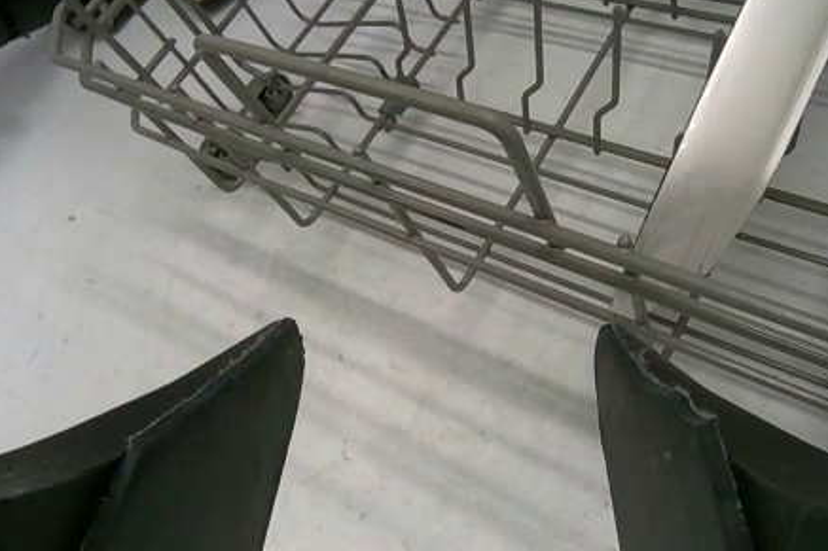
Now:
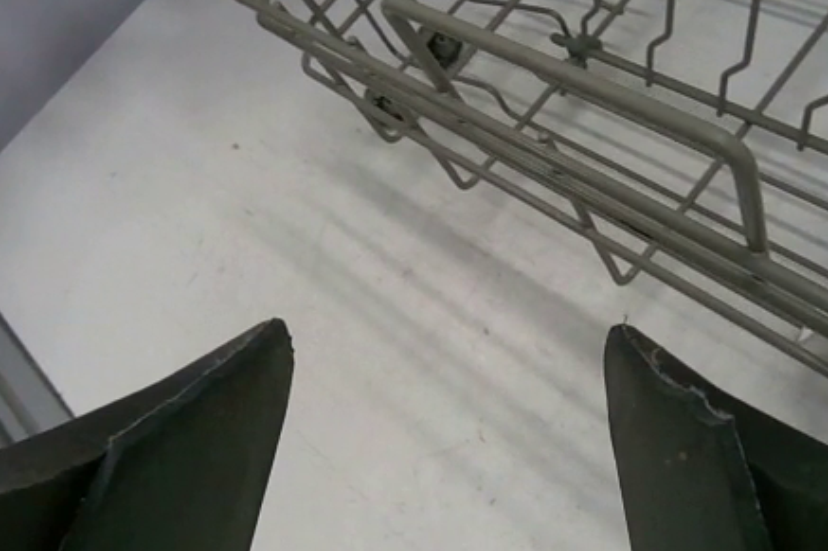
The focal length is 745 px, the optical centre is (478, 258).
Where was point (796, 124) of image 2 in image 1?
[590, 132]
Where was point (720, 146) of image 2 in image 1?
[487, 123]
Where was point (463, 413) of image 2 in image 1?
[326, 438]
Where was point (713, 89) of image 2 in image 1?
[518, 111]
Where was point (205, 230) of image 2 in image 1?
[45, 304]
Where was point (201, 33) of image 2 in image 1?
[25, 111]
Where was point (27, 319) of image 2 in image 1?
out of view
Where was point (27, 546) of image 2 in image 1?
on the gripper
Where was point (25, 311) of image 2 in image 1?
out of view
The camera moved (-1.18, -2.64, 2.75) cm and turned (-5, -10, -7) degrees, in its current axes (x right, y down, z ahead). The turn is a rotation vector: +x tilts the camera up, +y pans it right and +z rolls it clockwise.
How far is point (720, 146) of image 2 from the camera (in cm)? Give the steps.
In image 1: (487, 123)
Lens distortion: small
With the camera's turn undone = (487, 123) rotated by (5, 10, 7) degrees = (641, 62)
Shift in y = 62 - 146 = -84 px
Pixels from centre = 62 - 258 = -196 px
Depth = (focal length * move down - pixels from centre * move ahead) / shift = (745 * (-2.64) - (-196) * 2.75) / (-84) = (-1966.8 - (-539)) / (-84) = -1427.8 / (-84) = 17.0 cm
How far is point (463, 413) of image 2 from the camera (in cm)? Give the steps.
In image 1: (326, 438)
Lens distortion: small
With the camera's turn undone = (326, 438) rotated by (5, 10, 7) degrees = (443, 356)
Shift in y = 356 - 413 = -57 px
Pixels from centre = 356 - 258 = 98 px
Depth = (focal length * move down - pixels from centre * move ahead) / shift = (745 * (-2.64) - 98 * 2.75) / (-57) = (-1966.8 - 269.5) / (-57) = -2236.3 / (-57) = 39.2 cm
